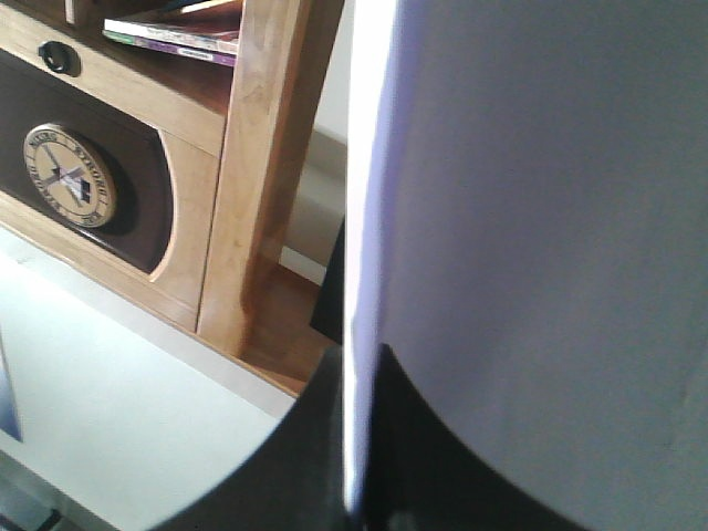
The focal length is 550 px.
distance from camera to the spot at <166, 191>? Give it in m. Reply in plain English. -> It's 0.690 m away.
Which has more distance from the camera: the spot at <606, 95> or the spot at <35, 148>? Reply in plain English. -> The spot at <35, 148> is the more distant one.
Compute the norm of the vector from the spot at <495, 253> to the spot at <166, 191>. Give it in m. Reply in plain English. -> My estimate is 0.565 m.
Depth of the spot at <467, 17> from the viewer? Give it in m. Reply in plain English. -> It's roughly 0.214 m from the lens.
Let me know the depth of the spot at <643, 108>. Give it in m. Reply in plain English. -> 0.195 m from the camera.
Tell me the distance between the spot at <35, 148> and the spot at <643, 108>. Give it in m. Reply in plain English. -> Looks like 0.770 m.
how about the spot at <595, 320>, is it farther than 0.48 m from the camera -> nope
